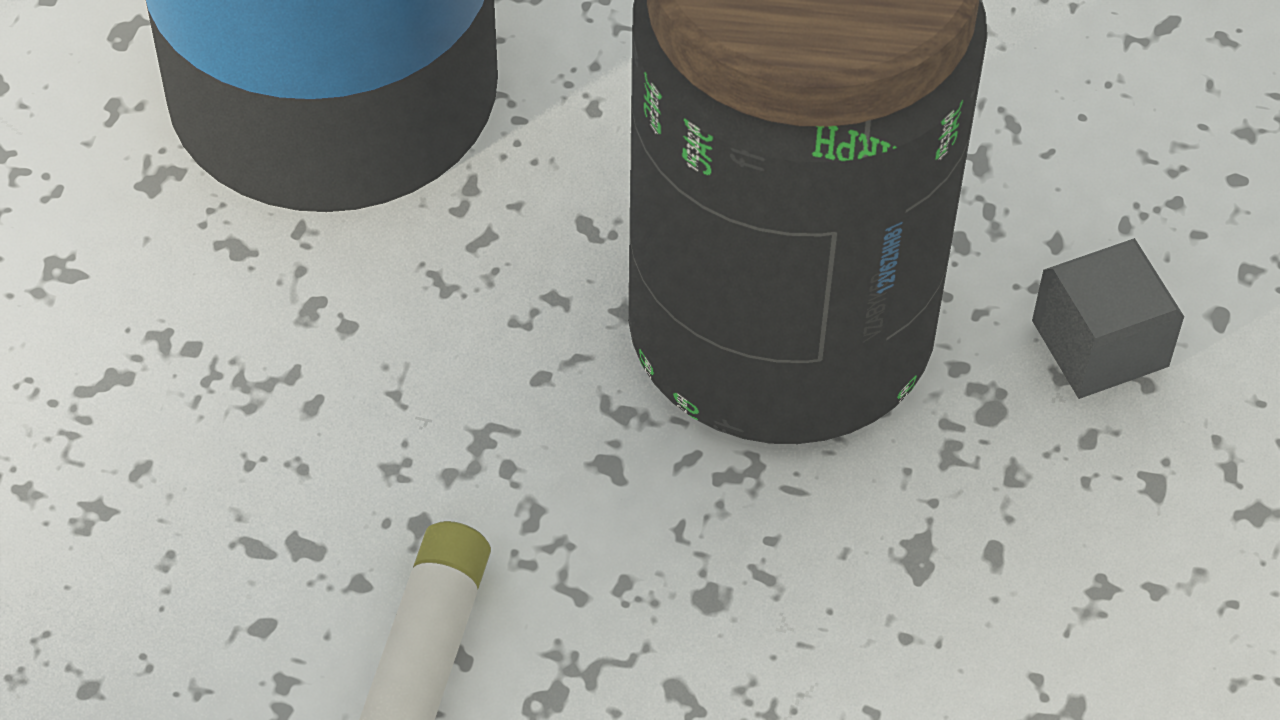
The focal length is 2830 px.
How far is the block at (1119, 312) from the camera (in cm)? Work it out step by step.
Actual size ≈ 2.9 cm
Edge pixels: (1044, 340), (1170, 295)
Size in pixels = √((1170 − 1044)² + (340 − 295)²) = 134 px
Depth = focal length × actual size / size in pixels = 2830 × 2.9 / 134 = 61.2 cm
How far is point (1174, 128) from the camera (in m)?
0.645
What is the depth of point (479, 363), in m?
0.607
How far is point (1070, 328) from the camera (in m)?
0.594
